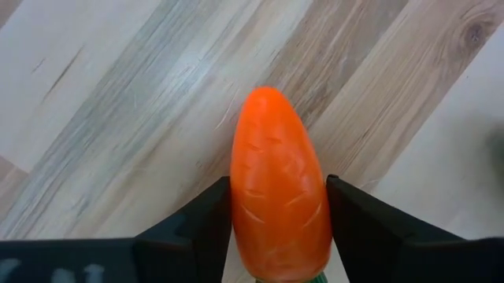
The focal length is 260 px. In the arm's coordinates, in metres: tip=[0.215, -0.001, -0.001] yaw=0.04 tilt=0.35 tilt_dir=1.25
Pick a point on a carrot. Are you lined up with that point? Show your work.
Carrot: pixel (279, 196)
Spot straight below the gripper: (278, 188)
Error right in the image ~ -0.005 m
Error up in the image ~ 0.002 m
Image right, in the arm's axes = (cos(yaw), sin(yaw)) = (cos(0.04), sin(0.04)) = (0.999, 0.040)
Image up, in the arm's axes = (-sin(yaw), cos(yaw)) = (-0.040, 0.999)
Move = error right * image right + error up * image up = -0.005 * (0.999, 0.040) + 0.002 * (-0.040, 0.999) = (-0.005, 0.002) m
Goal = tip + move = (0.215, -0.001) + (-0.005, 0.002) = (0.210, 0.001) m
Length of the move = sqrt((-0.005)**2 + 0.002**2) = 0.005 m
Lined up (within 0.02 m)? 0.005 < 0.02, so yes
